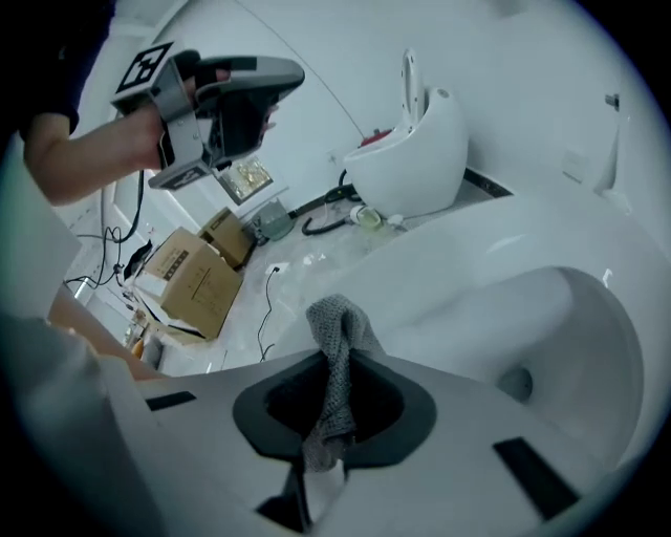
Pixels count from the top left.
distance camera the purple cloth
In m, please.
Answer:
purple cloth not found
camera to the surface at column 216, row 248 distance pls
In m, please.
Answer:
about 1.43 m
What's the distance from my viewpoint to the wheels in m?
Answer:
wheels not visible
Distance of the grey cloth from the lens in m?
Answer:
about 0.10 m
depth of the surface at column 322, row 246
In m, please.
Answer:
about 1.15 m
